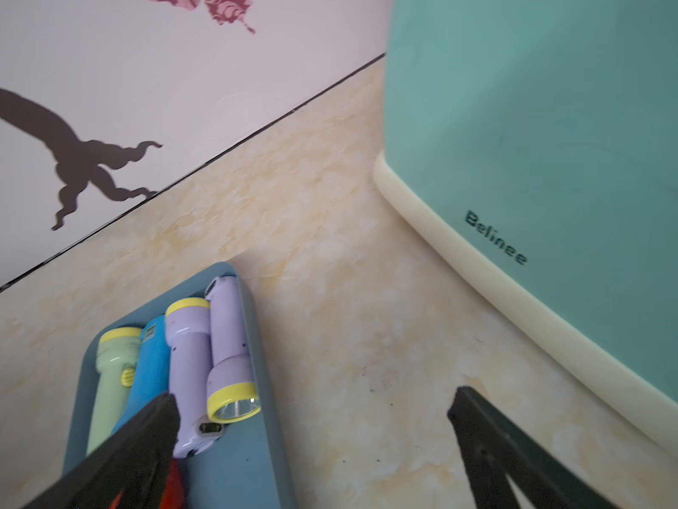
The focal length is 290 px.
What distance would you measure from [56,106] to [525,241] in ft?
1.92

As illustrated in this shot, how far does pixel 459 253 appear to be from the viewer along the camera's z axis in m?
0.22

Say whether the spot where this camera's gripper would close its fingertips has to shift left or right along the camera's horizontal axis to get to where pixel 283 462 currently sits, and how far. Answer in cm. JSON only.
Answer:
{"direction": "left", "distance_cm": 3.4}

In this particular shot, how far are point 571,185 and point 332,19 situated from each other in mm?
469

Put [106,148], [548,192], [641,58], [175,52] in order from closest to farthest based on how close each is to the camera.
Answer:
[641,58]
[548,192]
[175,52]
[106,148]

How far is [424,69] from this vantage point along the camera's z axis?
6.68 inches

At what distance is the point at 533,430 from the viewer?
0.19m

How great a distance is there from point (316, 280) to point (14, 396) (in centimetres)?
43.2

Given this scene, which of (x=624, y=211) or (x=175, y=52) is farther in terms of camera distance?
(x=175, y=52)

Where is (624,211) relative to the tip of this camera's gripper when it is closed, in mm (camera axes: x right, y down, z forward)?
(118, -64, 24)

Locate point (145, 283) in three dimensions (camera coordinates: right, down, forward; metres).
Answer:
(-0.269, 0.038, 0.376)

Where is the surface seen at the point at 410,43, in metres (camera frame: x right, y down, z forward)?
(0.042, -0.117, 0.170)

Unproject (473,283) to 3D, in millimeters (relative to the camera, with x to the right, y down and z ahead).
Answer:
(100, 20, 224)

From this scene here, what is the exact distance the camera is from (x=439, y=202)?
0.716 ft

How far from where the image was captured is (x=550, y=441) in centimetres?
19.0

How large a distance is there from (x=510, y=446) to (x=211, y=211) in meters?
0.43

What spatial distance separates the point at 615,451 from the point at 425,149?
201mm

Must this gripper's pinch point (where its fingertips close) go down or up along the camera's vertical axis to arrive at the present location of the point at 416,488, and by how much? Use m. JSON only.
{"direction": "down", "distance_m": 0.094}

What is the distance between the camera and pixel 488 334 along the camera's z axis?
229 mm

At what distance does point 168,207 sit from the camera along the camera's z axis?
0.46 metres

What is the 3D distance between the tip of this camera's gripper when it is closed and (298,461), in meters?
0.16

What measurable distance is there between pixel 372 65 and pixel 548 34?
0.43 meters

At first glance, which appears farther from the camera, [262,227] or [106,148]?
[106,148]

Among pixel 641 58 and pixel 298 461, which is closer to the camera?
pixel 641 58

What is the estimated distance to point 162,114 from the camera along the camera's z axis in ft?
1.43

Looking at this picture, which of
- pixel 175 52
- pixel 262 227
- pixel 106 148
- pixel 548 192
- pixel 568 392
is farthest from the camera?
pixel 106 148

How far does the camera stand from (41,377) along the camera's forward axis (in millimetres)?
346
